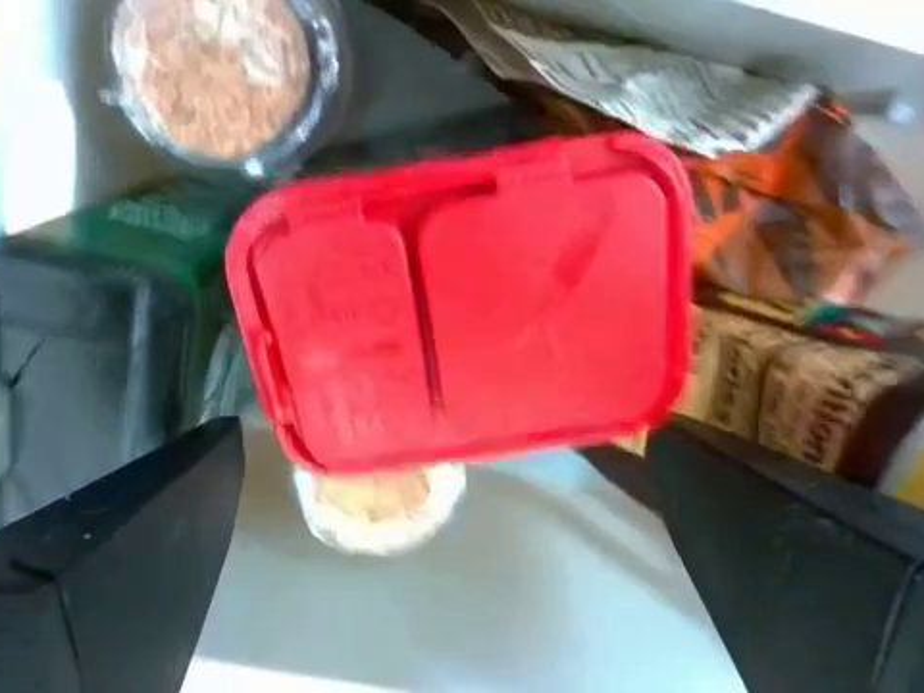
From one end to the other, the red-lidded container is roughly six centimetres.
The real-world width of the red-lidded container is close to five centimetres.
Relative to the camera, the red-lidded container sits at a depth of nine centimetres.
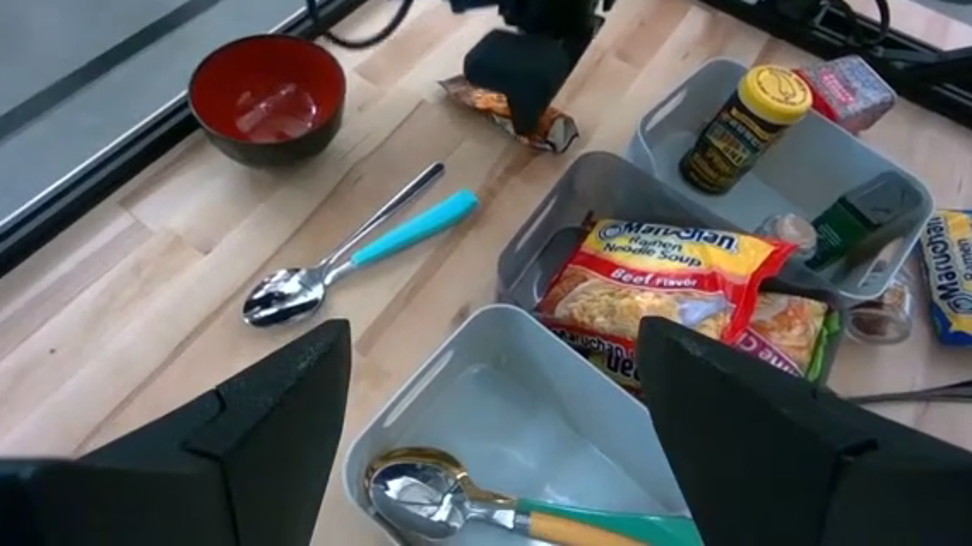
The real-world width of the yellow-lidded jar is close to five centimetres.
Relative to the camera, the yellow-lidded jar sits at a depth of forty-two centimetres.
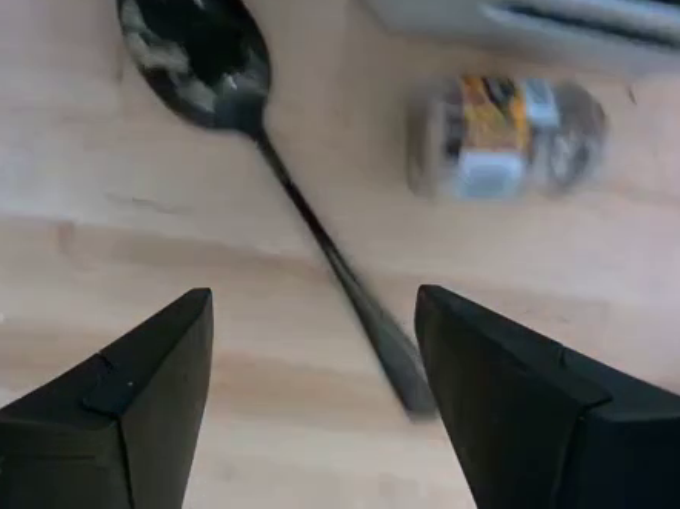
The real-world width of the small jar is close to four centimetres.
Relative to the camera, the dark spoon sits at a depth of seventeen centimetres.
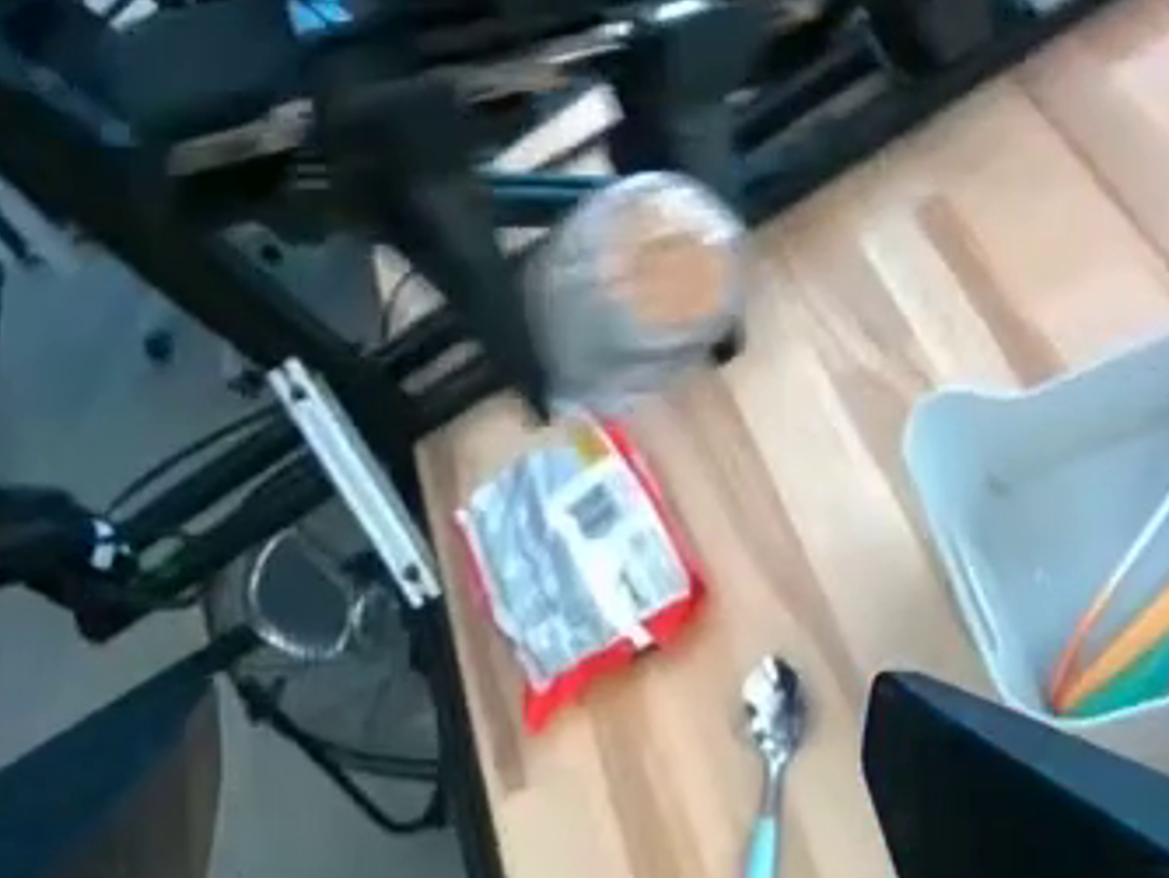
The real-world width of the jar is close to five centimetres.
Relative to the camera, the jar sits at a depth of twenty-two centimetres.
